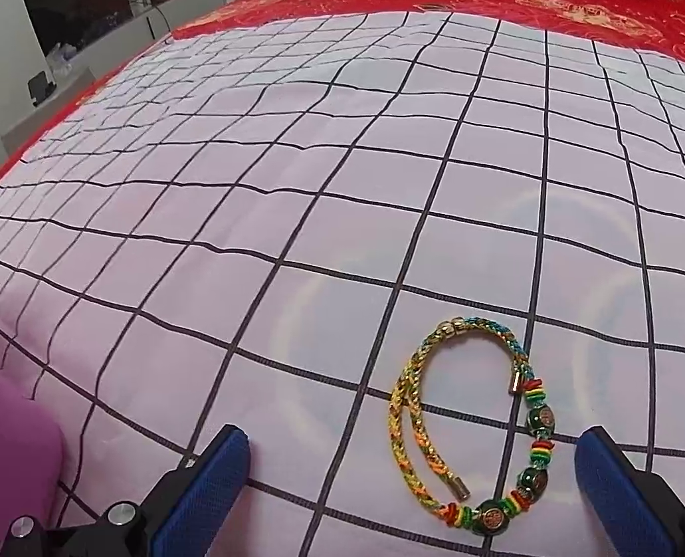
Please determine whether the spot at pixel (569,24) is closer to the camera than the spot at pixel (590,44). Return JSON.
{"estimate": false}
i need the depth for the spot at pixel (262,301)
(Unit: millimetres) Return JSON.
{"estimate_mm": 146}
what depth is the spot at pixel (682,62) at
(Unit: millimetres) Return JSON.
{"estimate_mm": 262}
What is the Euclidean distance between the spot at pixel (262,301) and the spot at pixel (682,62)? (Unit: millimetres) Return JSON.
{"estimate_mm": 447}
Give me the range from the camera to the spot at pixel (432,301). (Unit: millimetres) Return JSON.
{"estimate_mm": 135}
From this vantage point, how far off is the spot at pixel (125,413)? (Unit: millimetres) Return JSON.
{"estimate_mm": 125}
